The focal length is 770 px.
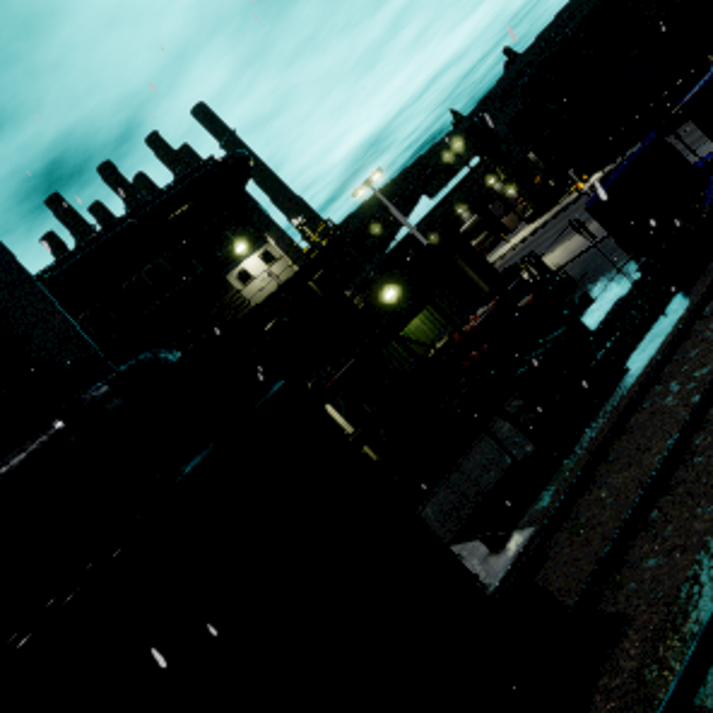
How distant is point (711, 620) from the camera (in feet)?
28.9

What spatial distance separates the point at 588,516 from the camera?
13.5 metres

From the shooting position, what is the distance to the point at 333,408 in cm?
2432

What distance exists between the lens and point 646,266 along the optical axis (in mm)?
25391

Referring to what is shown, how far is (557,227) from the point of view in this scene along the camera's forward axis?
55.7 meters

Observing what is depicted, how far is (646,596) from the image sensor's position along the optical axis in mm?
10558
